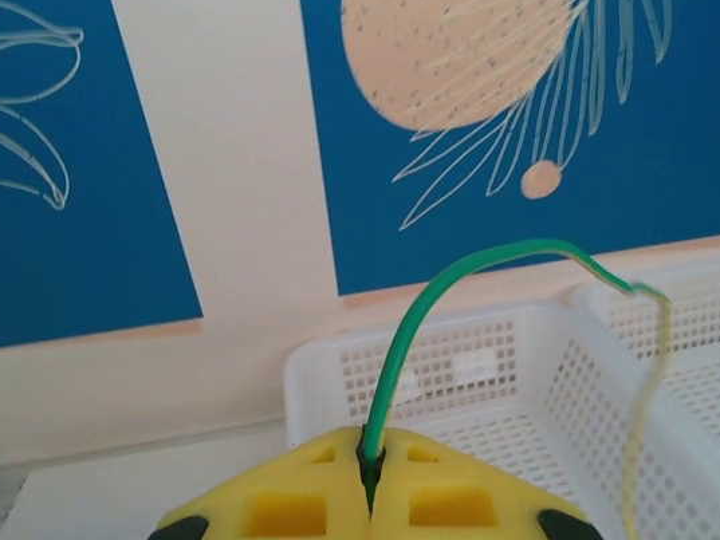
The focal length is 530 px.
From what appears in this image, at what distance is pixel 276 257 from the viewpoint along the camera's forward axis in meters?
0.46

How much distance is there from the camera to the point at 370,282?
1.590 feet

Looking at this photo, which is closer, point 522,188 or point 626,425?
point 626,425

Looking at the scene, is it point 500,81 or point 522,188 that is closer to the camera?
point 500,81

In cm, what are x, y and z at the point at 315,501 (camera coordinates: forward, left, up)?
(7.2, 0.6, -3.2)

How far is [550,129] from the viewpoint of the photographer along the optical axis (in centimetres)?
43.4

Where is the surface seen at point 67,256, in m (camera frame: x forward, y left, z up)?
(0.430, 0.239, 0.011)

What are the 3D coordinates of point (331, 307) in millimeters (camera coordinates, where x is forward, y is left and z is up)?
(493, 26, -35)

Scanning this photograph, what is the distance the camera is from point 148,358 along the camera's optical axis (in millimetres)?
492

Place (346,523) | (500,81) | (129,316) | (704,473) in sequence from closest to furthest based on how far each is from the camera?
(346,523)
(704,473)
(500,81)
(129,316)

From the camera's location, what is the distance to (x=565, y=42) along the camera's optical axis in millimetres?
400

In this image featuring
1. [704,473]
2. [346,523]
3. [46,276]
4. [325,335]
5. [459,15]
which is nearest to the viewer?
[346,523]

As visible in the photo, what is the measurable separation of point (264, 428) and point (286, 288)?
6.06 inches

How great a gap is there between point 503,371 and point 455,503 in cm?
45.1

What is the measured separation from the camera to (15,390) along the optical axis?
48.9 cm

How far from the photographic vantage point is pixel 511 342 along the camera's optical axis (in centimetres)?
49.4

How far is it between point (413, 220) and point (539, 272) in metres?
0.14

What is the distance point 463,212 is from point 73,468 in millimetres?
440

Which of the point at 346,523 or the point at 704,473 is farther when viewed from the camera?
the point at 704,473

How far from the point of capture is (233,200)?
427 mm

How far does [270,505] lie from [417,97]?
1.236ft

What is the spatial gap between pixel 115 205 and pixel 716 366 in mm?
585

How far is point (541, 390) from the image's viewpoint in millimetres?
496
